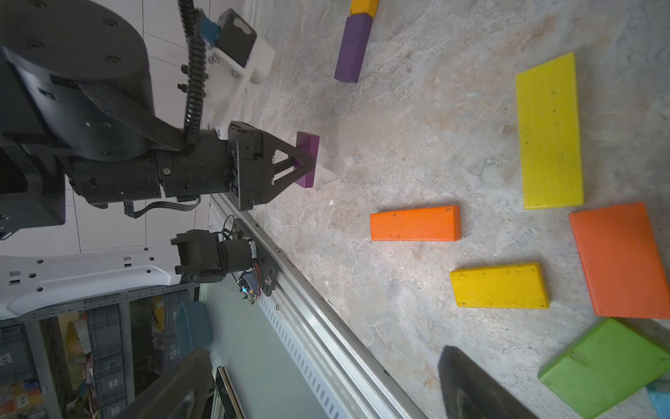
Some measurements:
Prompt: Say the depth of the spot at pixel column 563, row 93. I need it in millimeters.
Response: 152 mm

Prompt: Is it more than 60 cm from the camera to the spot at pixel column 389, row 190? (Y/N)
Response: N

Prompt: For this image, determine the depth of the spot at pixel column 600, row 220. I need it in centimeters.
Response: 14.2 cm

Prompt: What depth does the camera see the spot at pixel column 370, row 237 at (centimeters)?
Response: 29.1 cm

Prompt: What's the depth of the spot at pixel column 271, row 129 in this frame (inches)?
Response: 17.8 in

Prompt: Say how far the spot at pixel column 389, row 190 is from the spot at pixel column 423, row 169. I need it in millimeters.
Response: 43 mm

